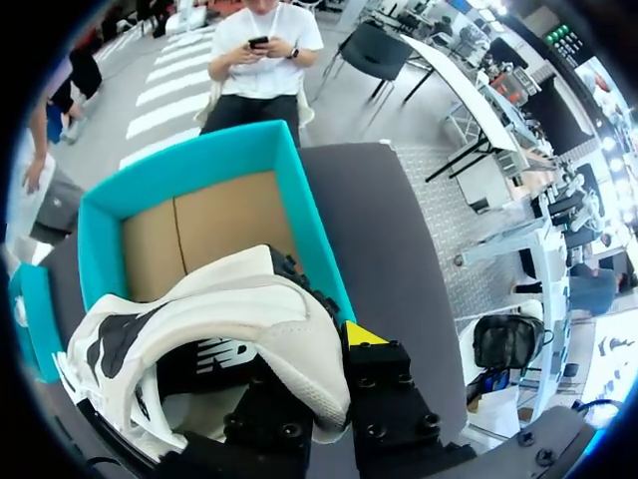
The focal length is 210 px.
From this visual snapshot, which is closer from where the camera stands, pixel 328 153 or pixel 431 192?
pixel 328 153

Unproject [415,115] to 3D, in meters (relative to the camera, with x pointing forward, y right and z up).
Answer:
(1.797, 0.871, 1.383)

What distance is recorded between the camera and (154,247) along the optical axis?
0.28 meters

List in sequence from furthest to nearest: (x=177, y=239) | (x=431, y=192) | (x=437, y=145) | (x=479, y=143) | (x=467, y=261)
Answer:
1. (x=437, y=145)
2. (x=431, y=192)
3. (x=467, y=261)
4. (x=479, y=143)
5. (x=177, y=239)

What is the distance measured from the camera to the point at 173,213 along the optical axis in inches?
12.04

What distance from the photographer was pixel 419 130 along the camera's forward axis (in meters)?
1.75

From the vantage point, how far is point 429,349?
419 millimetres

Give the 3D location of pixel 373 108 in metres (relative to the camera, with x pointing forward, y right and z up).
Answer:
(1.617, 0.371, 1.267)

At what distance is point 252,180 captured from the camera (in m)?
0.37

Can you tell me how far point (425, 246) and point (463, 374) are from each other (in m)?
0.41

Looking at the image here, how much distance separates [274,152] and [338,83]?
1.86m

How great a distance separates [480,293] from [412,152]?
4.740 feet

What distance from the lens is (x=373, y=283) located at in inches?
16.14

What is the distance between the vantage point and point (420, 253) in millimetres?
463

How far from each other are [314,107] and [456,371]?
1833 millimetres

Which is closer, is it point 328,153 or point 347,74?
point 328,153

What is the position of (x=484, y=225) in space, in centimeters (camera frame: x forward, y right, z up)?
(178.0, 159.4, 21.5)

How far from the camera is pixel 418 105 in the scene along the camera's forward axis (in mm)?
1876

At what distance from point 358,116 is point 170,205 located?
1.68 m

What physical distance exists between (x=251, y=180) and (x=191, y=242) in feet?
0.53

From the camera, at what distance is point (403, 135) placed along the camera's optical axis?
1.65m

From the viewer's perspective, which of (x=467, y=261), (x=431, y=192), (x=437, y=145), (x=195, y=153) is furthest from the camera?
(x=437, y=145)

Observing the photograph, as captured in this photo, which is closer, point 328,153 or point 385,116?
point 328,153
